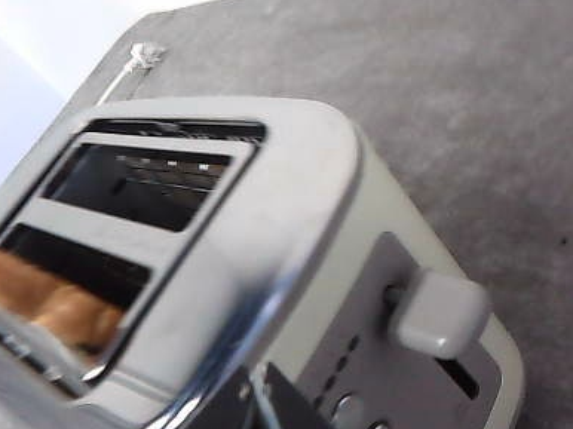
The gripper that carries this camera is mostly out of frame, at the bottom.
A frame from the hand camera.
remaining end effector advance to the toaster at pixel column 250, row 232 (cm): 9.9
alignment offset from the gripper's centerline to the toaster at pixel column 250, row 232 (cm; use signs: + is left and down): [+0.3, -0.1]
